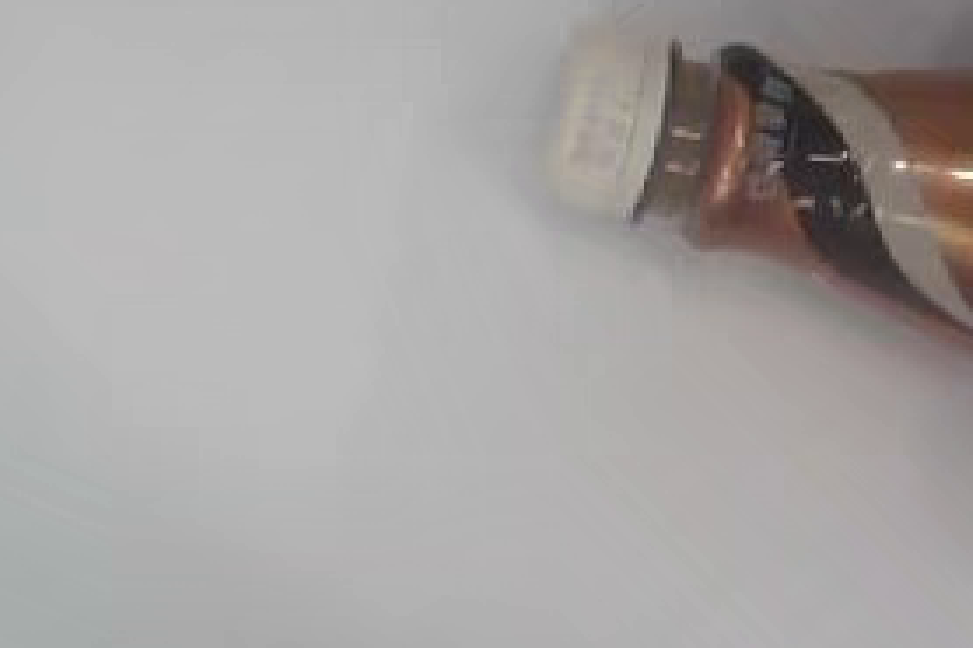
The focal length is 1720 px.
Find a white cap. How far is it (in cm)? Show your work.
Position in the image: (603, 148)
Opposite edges: (589, 210), (628, 36)
Size in the image = sqrt((628 - 589)**2 + (210 - 36)**2) = 178 px
Real size ~ 3.1 cm
Distance from the camera = focal length * real size / size in the image = 1720 * 3.1 / 178 = 30.0 cm
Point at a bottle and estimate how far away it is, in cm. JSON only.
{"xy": [929, 194], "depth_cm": 30.5}
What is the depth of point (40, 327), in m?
0.326
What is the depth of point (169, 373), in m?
0.331
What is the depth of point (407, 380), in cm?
33.8
